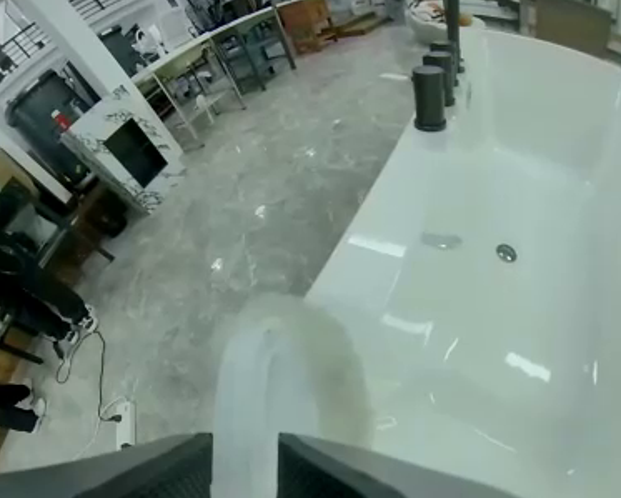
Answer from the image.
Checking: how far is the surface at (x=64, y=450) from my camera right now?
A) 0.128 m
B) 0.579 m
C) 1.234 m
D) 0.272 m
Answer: B)
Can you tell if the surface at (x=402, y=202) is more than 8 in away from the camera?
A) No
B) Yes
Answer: B)
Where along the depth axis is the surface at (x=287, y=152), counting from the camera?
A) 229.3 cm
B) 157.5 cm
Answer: B)
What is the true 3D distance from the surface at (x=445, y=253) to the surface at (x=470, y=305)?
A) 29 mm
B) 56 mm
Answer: B)
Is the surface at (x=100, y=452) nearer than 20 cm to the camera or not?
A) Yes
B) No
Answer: B)
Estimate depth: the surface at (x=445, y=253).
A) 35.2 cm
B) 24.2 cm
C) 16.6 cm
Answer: B)
